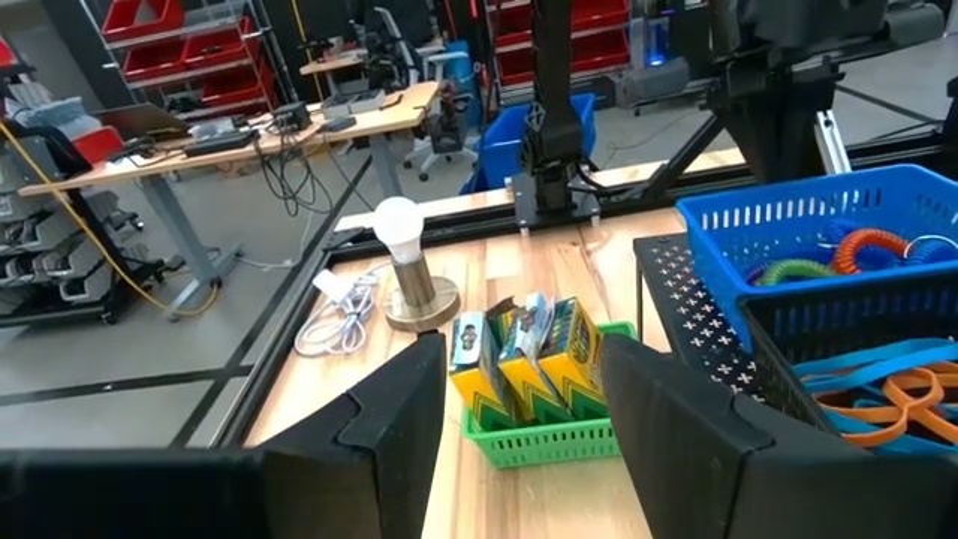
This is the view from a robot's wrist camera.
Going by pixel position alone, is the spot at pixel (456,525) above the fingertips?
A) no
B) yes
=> A
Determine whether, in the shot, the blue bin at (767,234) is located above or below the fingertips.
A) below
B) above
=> B
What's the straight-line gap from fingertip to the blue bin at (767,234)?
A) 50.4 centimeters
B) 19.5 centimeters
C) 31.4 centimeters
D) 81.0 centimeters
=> C
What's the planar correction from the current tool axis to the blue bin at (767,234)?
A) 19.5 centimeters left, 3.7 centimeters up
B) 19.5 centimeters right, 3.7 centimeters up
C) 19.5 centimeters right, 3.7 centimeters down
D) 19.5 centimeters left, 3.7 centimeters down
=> C
